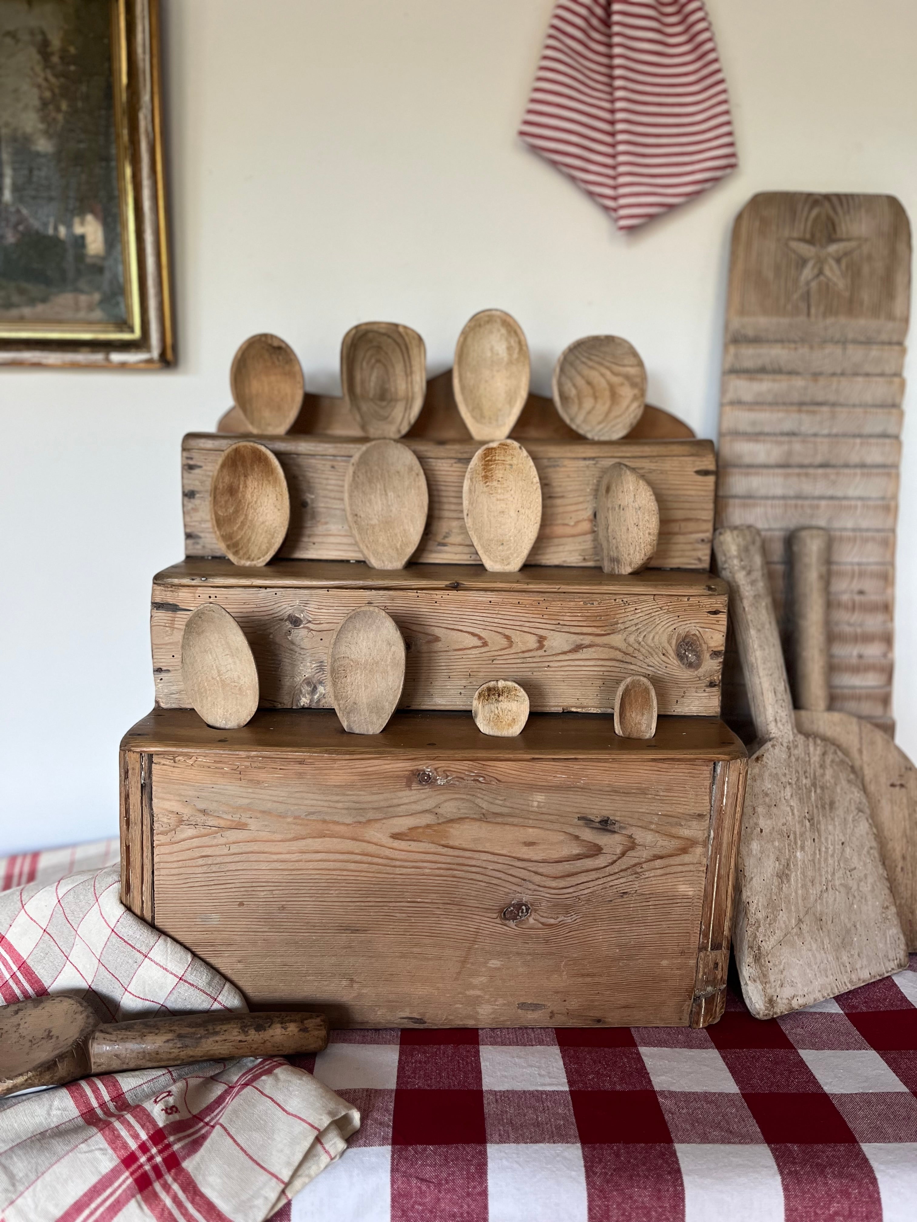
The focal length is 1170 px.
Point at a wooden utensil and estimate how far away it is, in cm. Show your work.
Position in the image: (798, 831)
Opposite edges: (744, 527), (828, 996)
Apparent size = sqrt((828 - 744)**2 + (996 - 527)**2) = 476 px
Physical size ~ 33.7 cm
Depth = focal length * physical size / apparent size = 1170 * 33.7 / 476 = 82.8 cm
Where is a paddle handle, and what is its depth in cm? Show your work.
Position in the image: (204, 1039)
Opposite edges: (89, 1049), (327, 1029)
Apparent size = sqrt((327 - 89)**2 + (1049 - 1029)**2) = 239 px
Physical size ~ 14.3 cm
Depth = focal length * physical size / apparent size = 1170 * 14.3 / 239 = 70.0 cm
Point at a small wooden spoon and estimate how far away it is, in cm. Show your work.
Position in the image: (490, 374)
Opposite edges: (489, 440), (493, 309)
Apparent size = sqrt((493 - 489)**2 + (440 - 309)**2) = 131 px
Physical size ~ 9.4 cm
Depth = focal length * physical size / apparent size = 1170 * 9.4 / 131 = 84.0 cm
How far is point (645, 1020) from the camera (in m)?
0.77
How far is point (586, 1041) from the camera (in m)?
0.75
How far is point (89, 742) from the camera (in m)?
0.95
